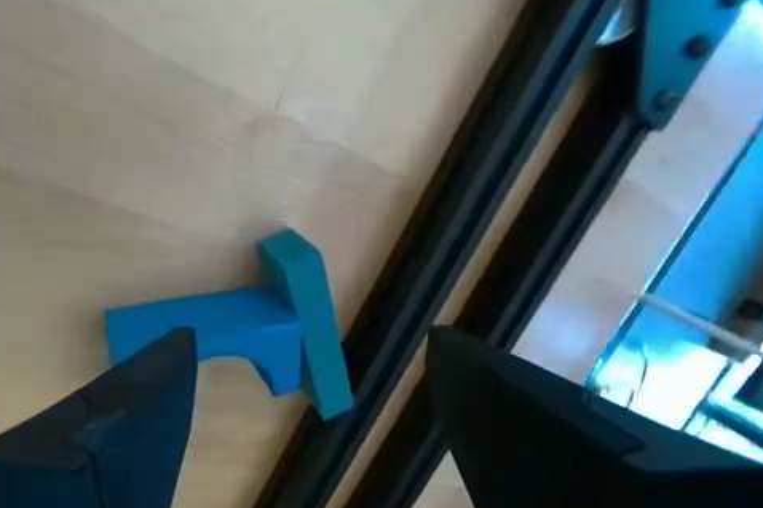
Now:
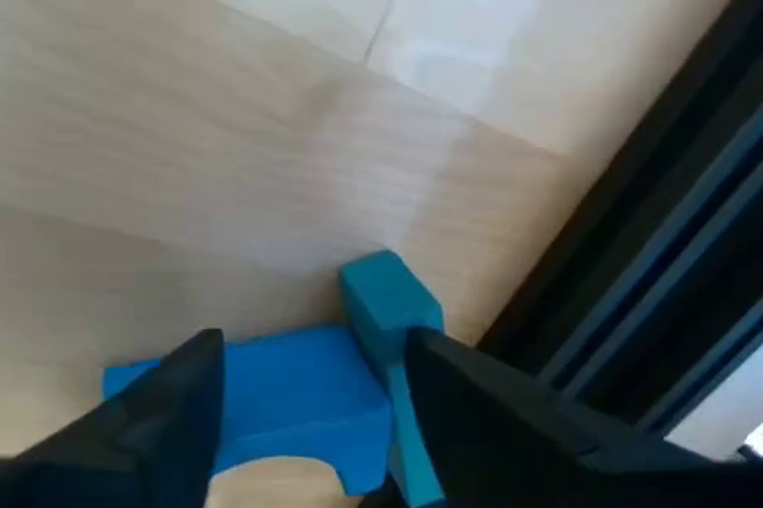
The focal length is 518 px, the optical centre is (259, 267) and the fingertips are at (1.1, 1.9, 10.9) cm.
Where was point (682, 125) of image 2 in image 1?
[464, 154]
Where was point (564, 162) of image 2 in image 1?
[402, 177]
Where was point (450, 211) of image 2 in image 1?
[331, 207]
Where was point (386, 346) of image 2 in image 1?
[292, 287]
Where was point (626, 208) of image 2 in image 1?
[440, 206]
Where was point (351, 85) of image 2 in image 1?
[269, 123]
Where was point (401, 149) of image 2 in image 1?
[299, 164]
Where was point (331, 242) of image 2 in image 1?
[254, 222]
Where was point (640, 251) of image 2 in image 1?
[442, 240]
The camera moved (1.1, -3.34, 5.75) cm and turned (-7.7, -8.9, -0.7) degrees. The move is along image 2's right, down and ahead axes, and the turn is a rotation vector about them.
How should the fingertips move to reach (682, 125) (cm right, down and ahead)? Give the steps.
Match in image 1: (464, 154)
Lens distortion: small
Corrected for the turn = (464, 154) rotated by (7.7, 8.9, 0.7) degrees = (577, 69)
Disparity in x = 577 − 682 = -105 px
Pixels from centre = 577 − 259 = 318 px
Depth = (focal length × move right − pixels from centre × move ahead) ÷ disparity = (518 × 1.1 − 318 × 5.75) ÷ (-105) = (569.8 − 1828.5) ÷ (-105) = -1258.7 ÷ (-105) = 12.0 cm
Right of the camera = (x − centre x) × depth ÷ focal length = (682 − 259) × 12.0 ÷ 518 = 9.8 cm
Down from the camera = (y − centre y) × depth ÷ focal length = (125 − 267) × 12.0 ÷ 518 = -3.3 cm
From the fingertips = (right, down, depth) − fingertips = (9.8, -3.3, 12.0) − (1.1, 1.9, 10.9) = (8.7, -5.2, 1.1) cm
Between the fingers? no
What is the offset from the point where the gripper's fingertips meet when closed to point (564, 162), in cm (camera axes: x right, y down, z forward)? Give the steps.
Match in image 1: (402, 177)
Lens distortion: small
Corrected for the turn = (402, 177) rotated by (7.7, 8.9, 0.7) degrees = (502, 98)
Disparity in y = 98 − 162 = -64 px
Pixels from centre = 98 − 267 = -169 px
Depth = (focal length × move down − pixels from centre × move ahead) ÷ disparity = (518 × (-3.34) − (-169) × 5.75) ÷ (-64) = (-1730.12 − (-971.75)) ÷ (-64) = -758.37 ÷ (-64) = 11.8 cm
Right of the camera = (x − centre x) × depth ÷ focal length = (564 − 259) × 11.8 ÷ 518 = 6.9 cm
Down from the camera = (y − centre y) × depth ÷ focal length = (162 − 267) × 11.8 ÷ 518 = -2.4 cm
From the fingertips = (right, down, depth) − fingertips = (6.9, -2.4, 11.8) − (1.1, 1.9, 10.9) = (5.8, -4.3, 0.9) cm
Between the fingers? no
